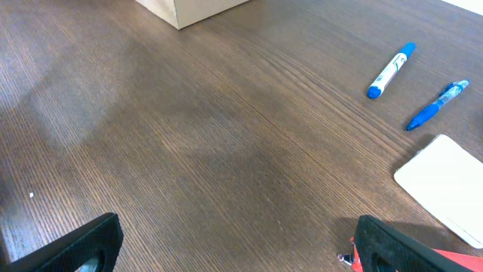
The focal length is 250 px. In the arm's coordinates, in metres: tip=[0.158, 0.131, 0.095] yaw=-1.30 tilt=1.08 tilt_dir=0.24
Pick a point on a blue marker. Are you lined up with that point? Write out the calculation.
Blue marker: at (455, 88)
Where the gripper would land if lowered straight down: (232, 270)
Gap right in the image ≈ 0.274 m
Gap up in the image ≈ 0.203 m
Image right, in the arm's axes = (cos(yaw), sin(yaw)) = (cos(-1.30), sin(-1.30)) = (0.267, -0.964)
Image up, in the arm's axes = (-sin(yaw), cos(yaw)) = (0.964, 0.267)
Move = gap right × image right + gap up × image up = 0.274 × (0.267, -0.964) + 0.203 × (0.964, 0.267) = (0.269, -0.210) m
Goal = tip + move = (0.158, 0.131) + (0.269, -0.210) = (0.427, -0.079) m
Length of the move = √(0.269² + (-0.210)²) = 0.341 m
Lined up (within 0.02 m)? 0.341 ≥ 0.02, so no
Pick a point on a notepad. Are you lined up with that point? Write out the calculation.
Notepad: at (440, 177)
Where the gripper would land if lowered straight down: (232, 270)
Gap right in the image ≈ 0.189 m
Gap up in the image ≈ 0.076 m
Image right, in the arm's axes = (cos(yaw), sin(yaw)) = (cos(-1.30), sin(-1.30)) = (0.267, -0.964)
Image up, in the arm's axes = (-sin(yaw), cos(yaw)) = (0.964, 0.267)
Move = gap right × image right + gap up × image up = 0.189 × (0.267, -0.964) + 0.076 × (0.964, 0.267) = (0.124, -0.162) m
Goal = tip + move = (0.158, 0.131) + (0.124, -0.162) = (0.282, -0.031) m
Length of the move = √(0.124² + (-0.162)²) = 0.204 m
Lined up (within 0.02 m)? 0.204 ≥ 0.02, so no
